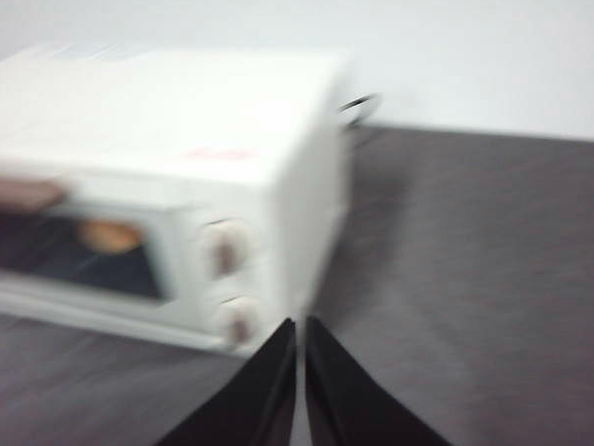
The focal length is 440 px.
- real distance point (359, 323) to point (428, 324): 64 mm.
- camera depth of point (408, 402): 360 mm.
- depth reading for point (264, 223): 278 mm.
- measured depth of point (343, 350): 101 mm.
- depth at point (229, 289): 325 mm.
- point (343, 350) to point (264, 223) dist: 182 mm.
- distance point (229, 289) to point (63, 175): 136 mm.
